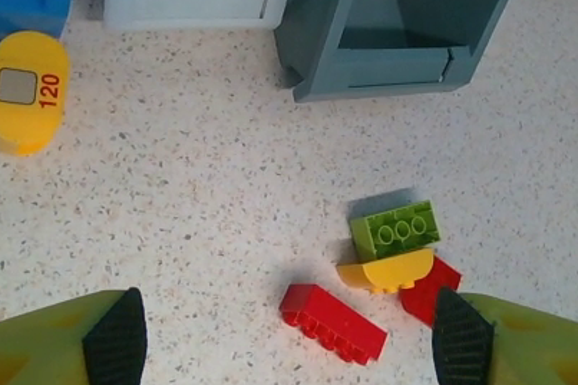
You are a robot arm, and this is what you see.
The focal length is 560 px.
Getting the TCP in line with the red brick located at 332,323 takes 3cm to the right and 20cm down.
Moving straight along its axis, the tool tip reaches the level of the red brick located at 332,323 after 18cm.
